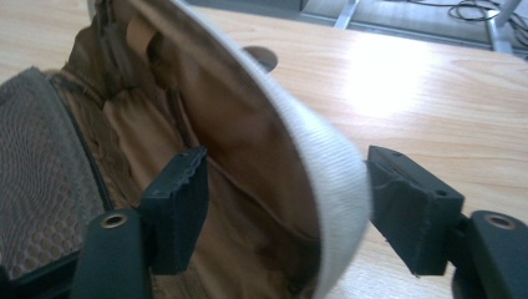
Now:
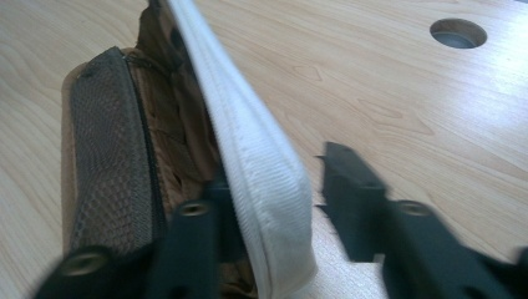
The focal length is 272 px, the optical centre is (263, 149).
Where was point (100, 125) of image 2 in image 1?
moved
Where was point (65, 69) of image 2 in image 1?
out of view
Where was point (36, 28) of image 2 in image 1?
out of view
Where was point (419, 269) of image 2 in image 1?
on the gripper
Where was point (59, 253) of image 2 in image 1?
out of view
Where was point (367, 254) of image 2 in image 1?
on the gripper
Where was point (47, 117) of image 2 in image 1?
out of view
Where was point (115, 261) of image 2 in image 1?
on the gripper
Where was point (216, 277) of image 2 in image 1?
on the gripper
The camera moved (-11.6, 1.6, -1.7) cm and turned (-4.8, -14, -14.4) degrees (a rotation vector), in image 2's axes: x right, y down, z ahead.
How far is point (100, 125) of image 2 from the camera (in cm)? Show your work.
In image 1: it moved, so can't triangulate
Depth by eye ≈ 17.2 cm
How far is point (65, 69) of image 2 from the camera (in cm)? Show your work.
In image 1: out of view, so can't triangulate
Depth by eye ≈ 28.6 cm
